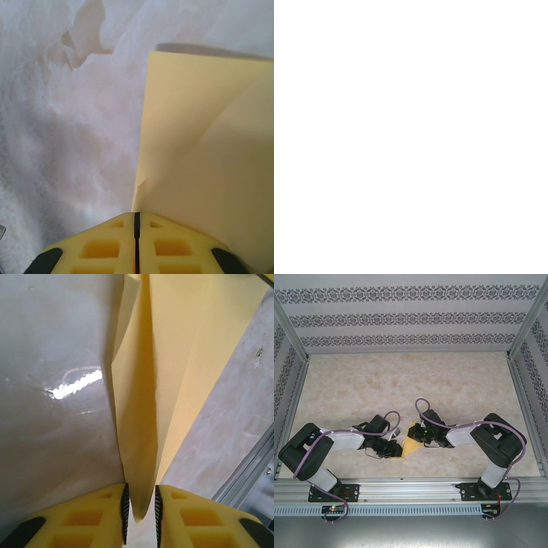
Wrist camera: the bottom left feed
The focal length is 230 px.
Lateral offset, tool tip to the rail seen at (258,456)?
It comes to 13.4 cm to the right.

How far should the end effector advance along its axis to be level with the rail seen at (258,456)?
Roughly 14.0 cm.

